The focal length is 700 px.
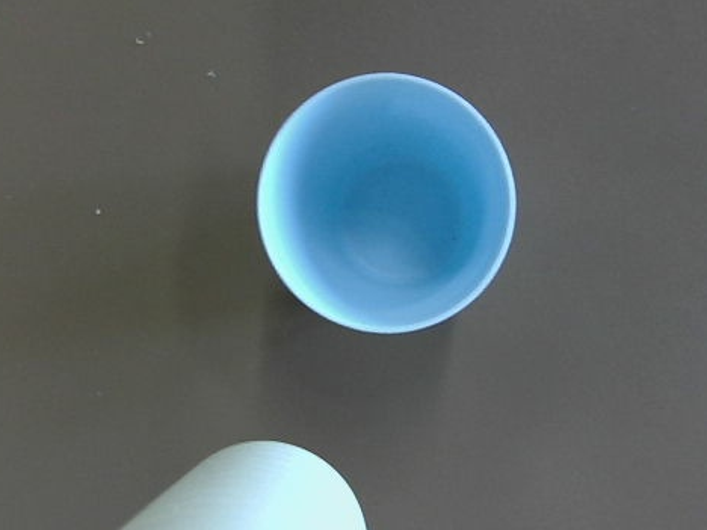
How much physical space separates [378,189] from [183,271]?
92 mm

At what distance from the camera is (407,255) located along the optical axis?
288 mm

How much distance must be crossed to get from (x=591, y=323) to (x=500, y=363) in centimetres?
3.8

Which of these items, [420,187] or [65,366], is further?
[65,366]

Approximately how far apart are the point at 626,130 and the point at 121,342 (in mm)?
228

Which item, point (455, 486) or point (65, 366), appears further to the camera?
point (65, 366)

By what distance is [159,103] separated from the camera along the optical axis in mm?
304

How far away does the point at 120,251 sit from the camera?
0.306m

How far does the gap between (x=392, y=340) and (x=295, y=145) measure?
104 millimetres

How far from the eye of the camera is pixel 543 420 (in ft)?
0.929

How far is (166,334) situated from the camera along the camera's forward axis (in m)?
0.304

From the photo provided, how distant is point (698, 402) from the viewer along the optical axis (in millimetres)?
275

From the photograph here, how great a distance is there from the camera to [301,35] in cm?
29.5

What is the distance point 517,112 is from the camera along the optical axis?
11.18 inches

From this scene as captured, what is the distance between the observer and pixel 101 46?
0.307 meters

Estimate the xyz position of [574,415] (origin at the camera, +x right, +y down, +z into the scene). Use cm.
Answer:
(8.8, 6.0, 28.1)

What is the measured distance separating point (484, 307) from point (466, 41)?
10.8 centimetres

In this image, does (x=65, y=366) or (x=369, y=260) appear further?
(x=65, y=366)

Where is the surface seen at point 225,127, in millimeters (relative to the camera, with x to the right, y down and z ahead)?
(-55, -59, 300)

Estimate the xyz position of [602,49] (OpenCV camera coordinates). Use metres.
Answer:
(0.097, -0.085, 0.280)

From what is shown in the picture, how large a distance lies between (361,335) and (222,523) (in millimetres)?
155
